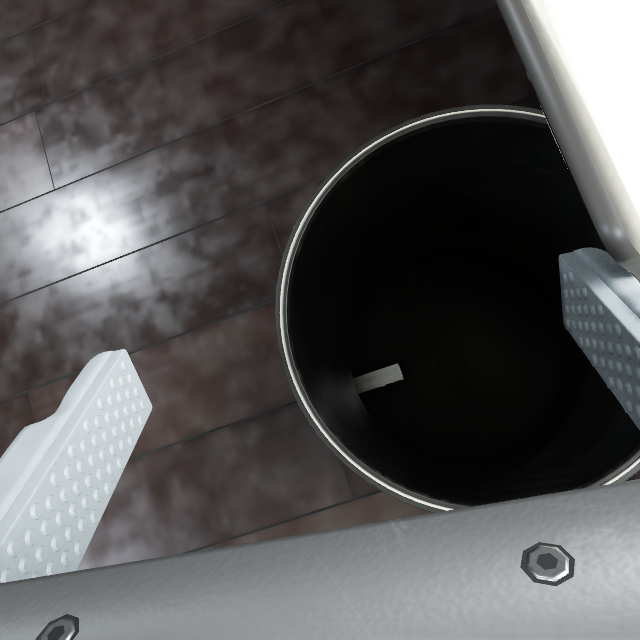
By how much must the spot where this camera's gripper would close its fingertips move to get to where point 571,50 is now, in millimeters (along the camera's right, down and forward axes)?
(51, -65, -20)

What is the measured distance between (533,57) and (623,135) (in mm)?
29

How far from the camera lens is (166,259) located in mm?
764

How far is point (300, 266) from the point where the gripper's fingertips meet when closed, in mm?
244

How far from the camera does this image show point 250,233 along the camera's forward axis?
0.748 meters

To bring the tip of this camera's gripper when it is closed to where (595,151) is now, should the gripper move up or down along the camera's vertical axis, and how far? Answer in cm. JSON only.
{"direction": "up", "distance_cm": 3.7}

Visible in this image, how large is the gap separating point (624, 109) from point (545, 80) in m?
0.027

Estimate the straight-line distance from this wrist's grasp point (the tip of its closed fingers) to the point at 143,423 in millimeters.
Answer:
56

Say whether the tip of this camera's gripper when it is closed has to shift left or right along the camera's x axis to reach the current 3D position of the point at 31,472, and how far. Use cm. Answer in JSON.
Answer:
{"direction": "left", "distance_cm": 6.1}

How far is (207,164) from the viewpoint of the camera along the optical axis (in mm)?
774

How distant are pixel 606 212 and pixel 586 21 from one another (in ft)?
0.184

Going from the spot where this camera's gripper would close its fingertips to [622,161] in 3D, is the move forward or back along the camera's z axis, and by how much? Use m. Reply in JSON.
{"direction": "back", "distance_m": 0.026}

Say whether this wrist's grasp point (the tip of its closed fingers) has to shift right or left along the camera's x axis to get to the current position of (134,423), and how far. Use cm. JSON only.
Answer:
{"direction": "left", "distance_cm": 5.2}

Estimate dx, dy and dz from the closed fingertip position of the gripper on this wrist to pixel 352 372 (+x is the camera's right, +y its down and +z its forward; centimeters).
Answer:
(3.2, 5.6, 52.1)

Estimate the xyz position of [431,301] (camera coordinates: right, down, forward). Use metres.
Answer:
(0.126, -0.021, 0.670)

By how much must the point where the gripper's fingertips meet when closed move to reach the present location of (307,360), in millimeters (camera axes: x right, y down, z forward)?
(-14, 24, 260)

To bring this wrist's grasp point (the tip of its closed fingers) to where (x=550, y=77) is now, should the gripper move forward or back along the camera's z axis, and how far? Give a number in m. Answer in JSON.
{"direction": "back", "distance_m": 0.038}

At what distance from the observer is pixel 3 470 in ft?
0.384

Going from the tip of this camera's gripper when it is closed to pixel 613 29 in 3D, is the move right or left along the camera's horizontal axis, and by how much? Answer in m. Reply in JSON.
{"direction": "right", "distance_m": 0.062}

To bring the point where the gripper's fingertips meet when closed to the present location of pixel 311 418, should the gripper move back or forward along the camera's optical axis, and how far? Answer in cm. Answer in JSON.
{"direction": "forward", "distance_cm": 20.1}
